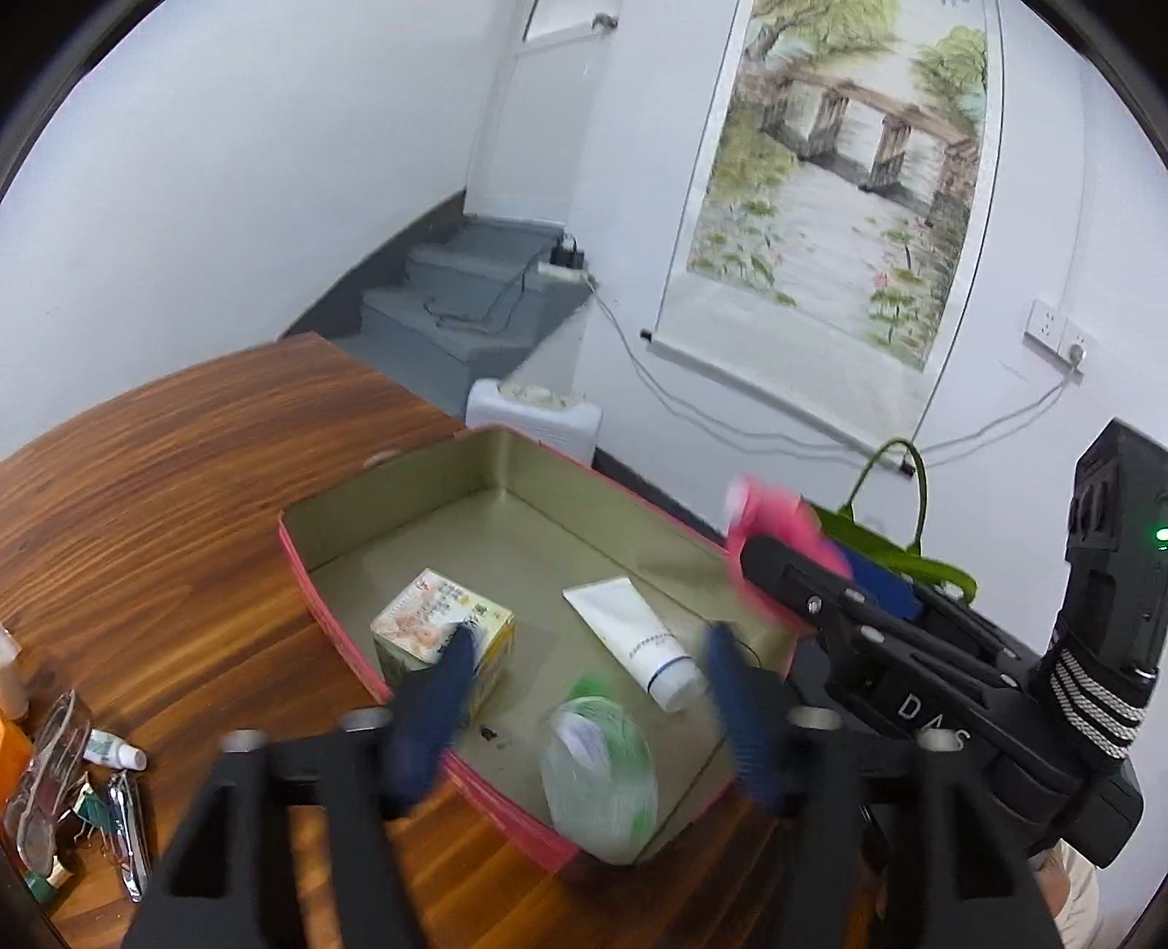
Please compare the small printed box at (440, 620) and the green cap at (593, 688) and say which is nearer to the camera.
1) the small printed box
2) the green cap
1) the small printed box
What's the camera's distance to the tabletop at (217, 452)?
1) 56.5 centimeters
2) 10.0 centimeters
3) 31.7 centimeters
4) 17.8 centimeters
3) 31.7 centimeters
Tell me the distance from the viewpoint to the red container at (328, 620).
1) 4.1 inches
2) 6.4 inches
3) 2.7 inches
2) 6.4 inches
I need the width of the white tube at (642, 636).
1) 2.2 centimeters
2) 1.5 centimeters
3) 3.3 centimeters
3) 3.3 centimeters
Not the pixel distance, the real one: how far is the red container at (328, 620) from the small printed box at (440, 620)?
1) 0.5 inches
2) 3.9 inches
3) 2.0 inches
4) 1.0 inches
3) 2.0 inches
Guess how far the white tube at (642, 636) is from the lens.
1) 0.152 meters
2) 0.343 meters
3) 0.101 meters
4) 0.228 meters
4) 0.228 meters
